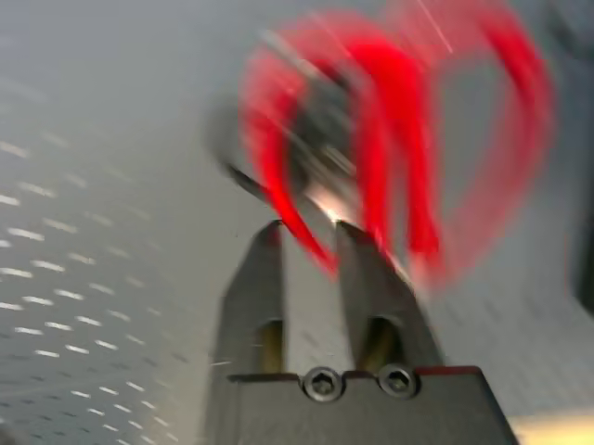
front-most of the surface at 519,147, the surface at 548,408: The surface at 519,147
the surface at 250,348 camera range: 8.0 centimeters
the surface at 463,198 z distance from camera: 20.2 centimeters
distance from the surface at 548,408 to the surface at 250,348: 31.0 centimeters
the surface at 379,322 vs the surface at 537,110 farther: The surface at 537,110
